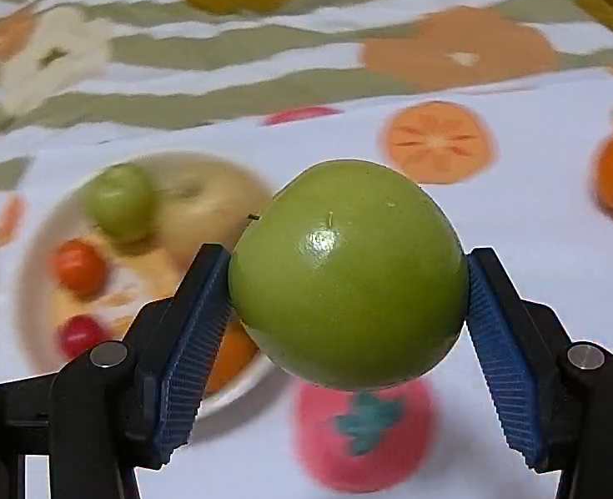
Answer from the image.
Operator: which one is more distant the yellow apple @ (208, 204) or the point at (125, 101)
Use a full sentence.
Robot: For the yellow apple @ (208, 204) versus the point at (125, 101), the deeper object is the point at (125, 101).
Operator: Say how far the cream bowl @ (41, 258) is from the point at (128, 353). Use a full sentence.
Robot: The vector from the cream bowl @ (41, 258) to the point at (128, 353) has a length of 27.9 centimeters.
